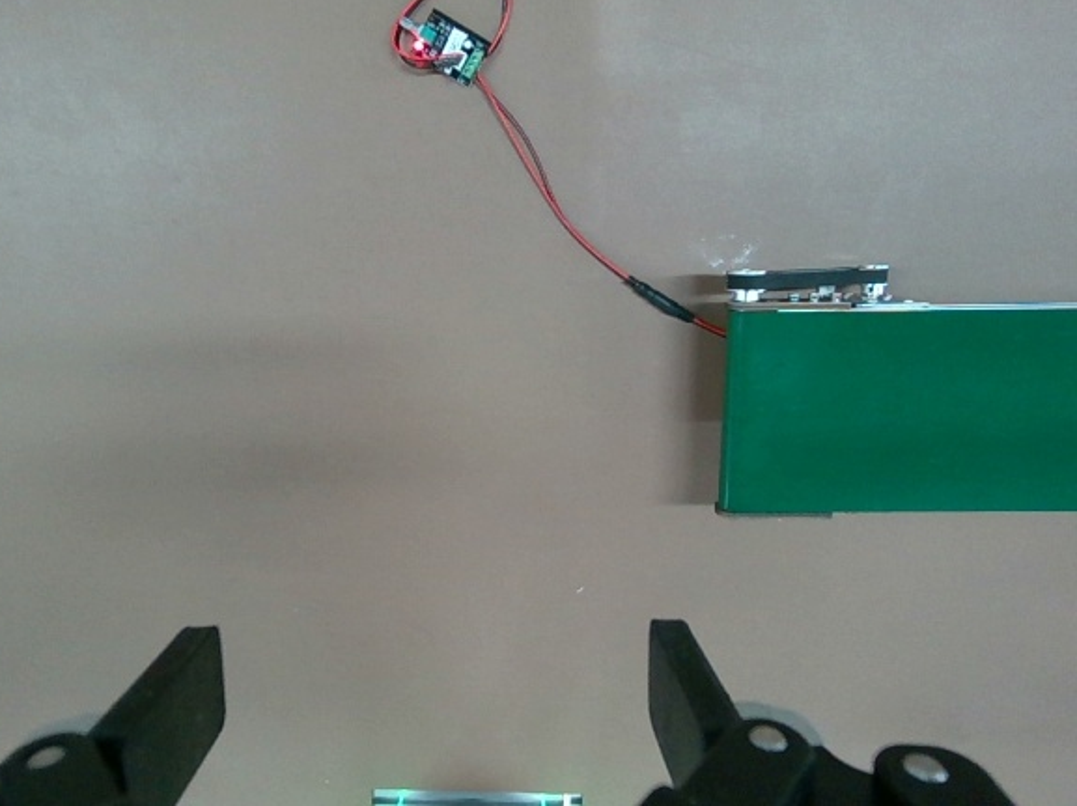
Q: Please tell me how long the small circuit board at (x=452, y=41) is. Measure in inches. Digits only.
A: 1.9
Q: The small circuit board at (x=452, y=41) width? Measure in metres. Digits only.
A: 0.034
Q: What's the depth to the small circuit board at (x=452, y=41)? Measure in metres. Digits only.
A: 0.519
